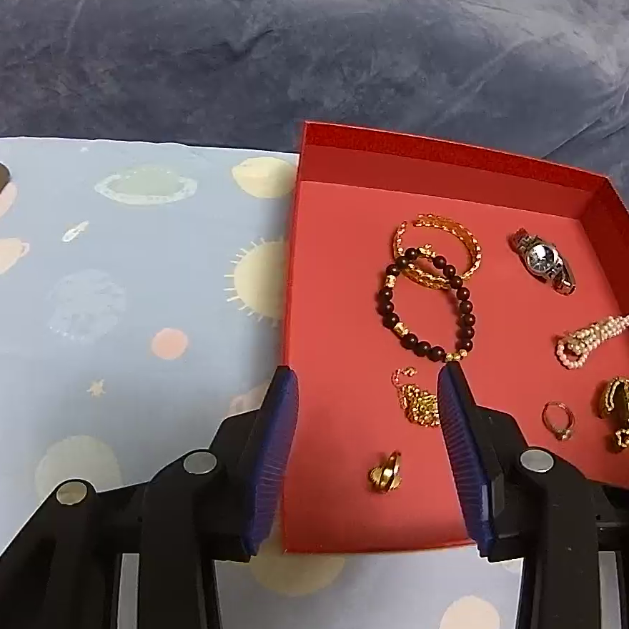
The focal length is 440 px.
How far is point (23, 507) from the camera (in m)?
0.135
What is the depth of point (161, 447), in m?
0.176
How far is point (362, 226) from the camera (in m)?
0.287
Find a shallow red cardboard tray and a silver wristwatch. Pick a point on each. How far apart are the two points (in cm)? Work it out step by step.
Shallow red cardboard tray: pixel (622, 231), depth ≈ 29.3 cm
Silver wristwatch: pixel (543, 259), depth ≈ 29.0 cm
Difference in the image plane ≈ 7.3 cm
Depth difference = 29.3 - 29.0 = 0.3 cm
Total distance = √(difference in the image plane² + depth difference²) = √(7.3² + 0.3²) = 7.3 cm
